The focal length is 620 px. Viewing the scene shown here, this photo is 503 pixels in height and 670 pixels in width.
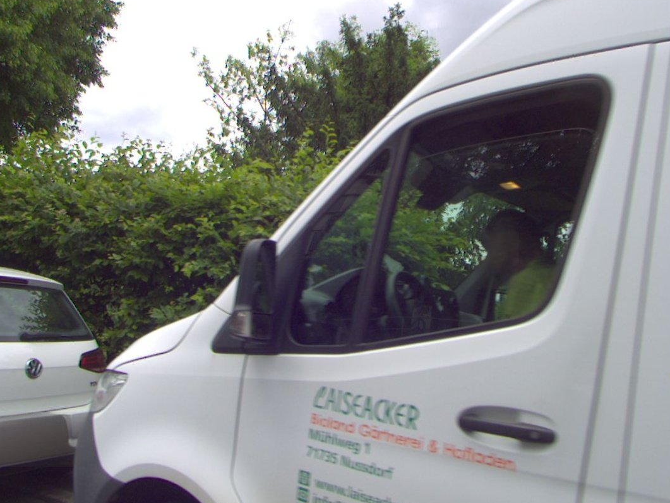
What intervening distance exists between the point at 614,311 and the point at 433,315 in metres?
0.49

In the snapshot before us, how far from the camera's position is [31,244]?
211 inches

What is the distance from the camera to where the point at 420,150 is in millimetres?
1962

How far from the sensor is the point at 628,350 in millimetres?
1282

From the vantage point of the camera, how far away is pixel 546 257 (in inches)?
79.8

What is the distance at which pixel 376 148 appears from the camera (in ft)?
6.36

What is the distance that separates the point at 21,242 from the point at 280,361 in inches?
168

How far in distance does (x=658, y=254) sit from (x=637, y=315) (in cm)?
13

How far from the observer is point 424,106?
190 centimetres

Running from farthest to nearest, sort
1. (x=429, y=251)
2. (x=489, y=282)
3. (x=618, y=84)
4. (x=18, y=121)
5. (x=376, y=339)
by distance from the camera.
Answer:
(x=18, y=121) → (x=376, y=339) → (x=429, y=251) → (x=489, y=282) → (x=618, y=84)

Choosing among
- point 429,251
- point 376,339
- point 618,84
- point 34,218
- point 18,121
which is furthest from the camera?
point 18,121

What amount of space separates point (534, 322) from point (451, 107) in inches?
24.1

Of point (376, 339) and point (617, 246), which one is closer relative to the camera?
point (617, 246)

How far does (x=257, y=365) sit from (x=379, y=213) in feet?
2.09

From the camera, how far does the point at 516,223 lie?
6.77 feet

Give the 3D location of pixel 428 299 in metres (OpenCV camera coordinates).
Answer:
(0.28, 0.14, 1.83)

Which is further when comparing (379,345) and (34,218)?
(34,218)

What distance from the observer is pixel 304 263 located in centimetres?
196

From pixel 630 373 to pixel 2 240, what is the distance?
5.36 meters

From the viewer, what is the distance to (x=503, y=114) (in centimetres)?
177

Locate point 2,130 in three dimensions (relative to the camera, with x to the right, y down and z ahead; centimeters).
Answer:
(-777, -269, 1475)

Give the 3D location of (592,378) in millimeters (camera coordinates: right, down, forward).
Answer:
(577, 275, 1386)

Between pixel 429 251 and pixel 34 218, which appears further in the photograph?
pixel 34 218
